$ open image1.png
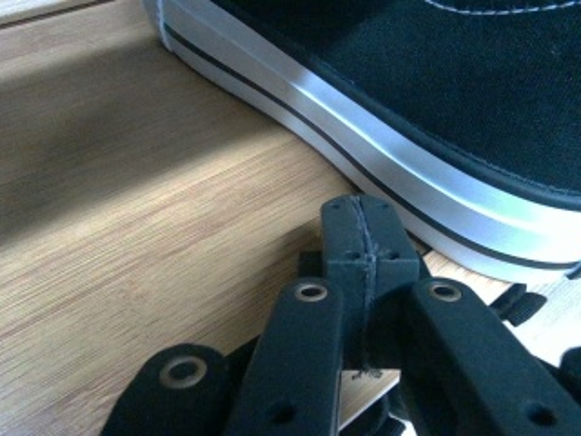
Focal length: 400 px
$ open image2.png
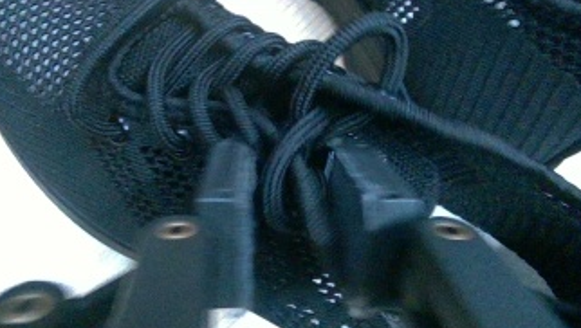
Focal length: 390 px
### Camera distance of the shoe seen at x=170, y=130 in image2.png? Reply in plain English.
10.2 cm from the camera.

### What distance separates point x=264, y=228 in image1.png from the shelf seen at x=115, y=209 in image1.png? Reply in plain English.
I get 4.6 cm.

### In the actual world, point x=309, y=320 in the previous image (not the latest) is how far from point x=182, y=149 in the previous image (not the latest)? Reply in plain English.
Estimated: 9.4 cm.

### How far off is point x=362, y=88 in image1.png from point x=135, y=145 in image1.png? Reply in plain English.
About 8.2 cm apart.

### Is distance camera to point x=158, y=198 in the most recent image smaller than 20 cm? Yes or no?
yes

